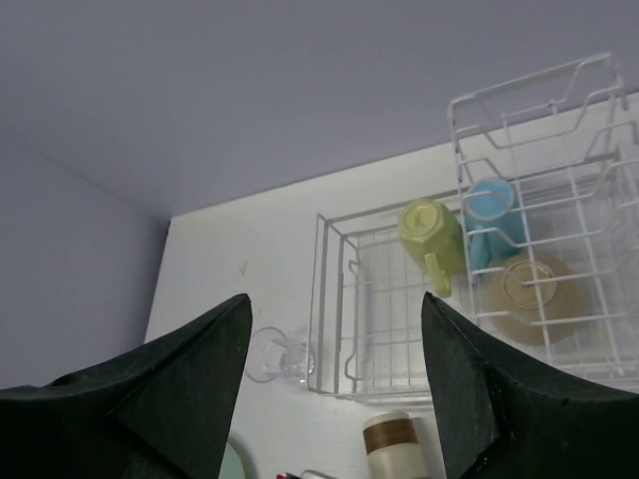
> Is the yellow-green mug at column 431, row 238 neither right of the centre nor in the exact middle of the photo?
no
> Should a person facing the camera turn left to look at the light-blue mug at column 491, row 199?
yes
> From the point of view of a person staring straight into this camera, is the light-blue mug at column 491, row 199 toward their left or right?
left
